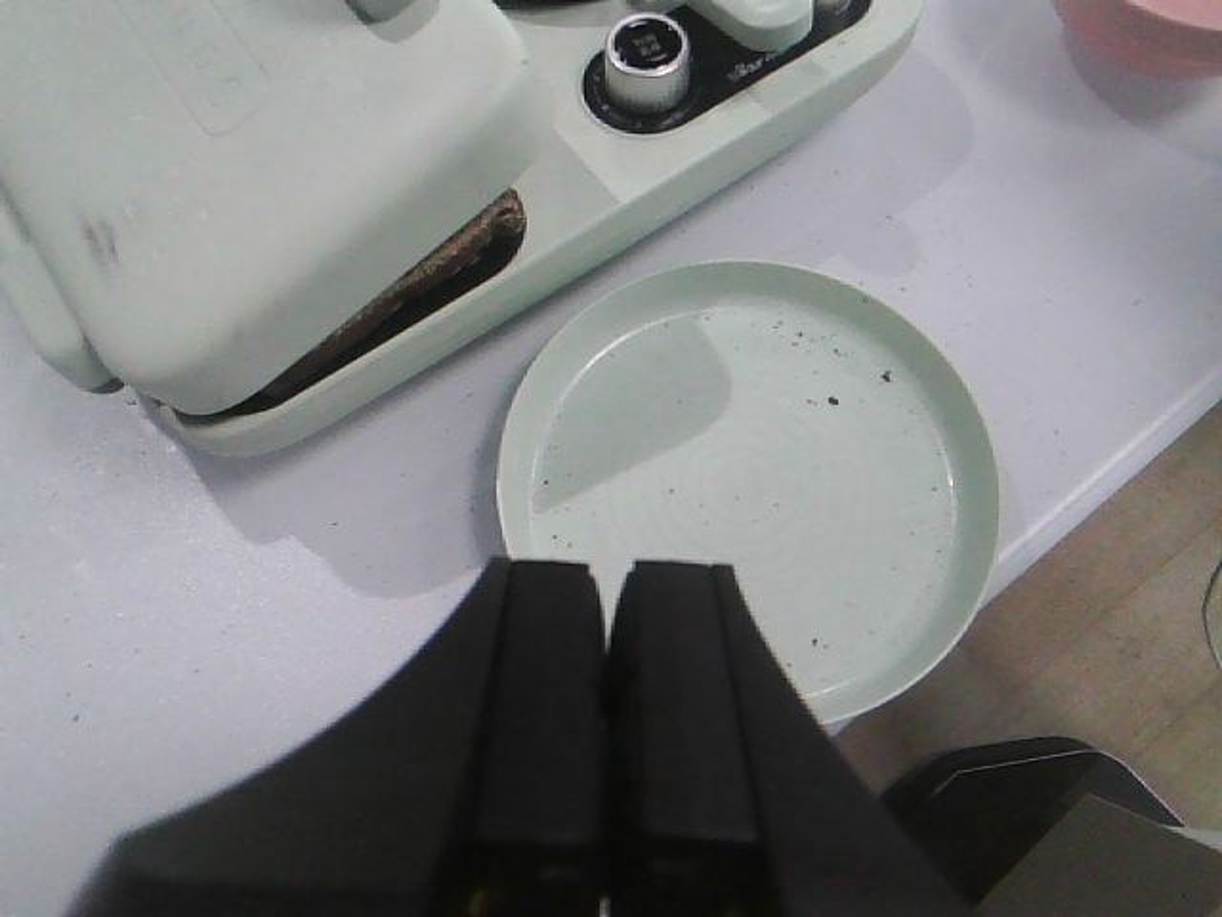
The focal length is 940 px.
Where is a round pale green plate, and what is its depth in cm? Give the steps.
Location: (749, 415)
Endpoints: (544, 348), (984, 582)
Span in the image = √((984 − 544)² + (582 − 348)²) = 498 px
True span ≈ 18.4 cm
Depth = focal length × true span ÷ span in the image = 940 × 18.4 ÷ 498 = 34.7 cm
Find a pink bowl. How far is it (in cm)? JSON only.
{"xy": [1152, 37], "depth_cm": 38.9}
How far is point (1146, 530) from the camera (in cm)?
108.6
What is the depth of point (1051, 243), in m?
0.409
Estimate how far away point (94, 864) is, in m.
0.321
